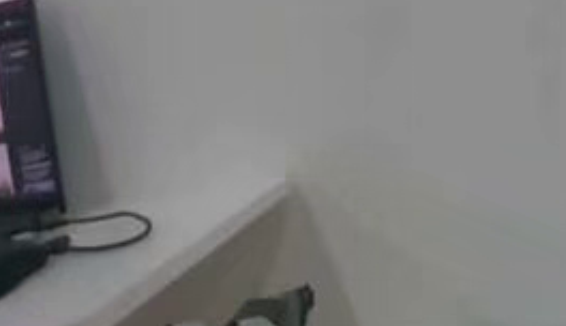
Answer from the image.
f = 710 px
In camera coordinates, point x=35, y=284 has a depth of 0.56 meters.
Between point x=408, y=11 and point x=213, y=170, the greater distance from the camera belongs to point x=213, y=170.
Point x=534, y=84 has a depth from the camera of 0.63 meters.
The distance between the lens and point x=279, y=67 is 0.73 meters.
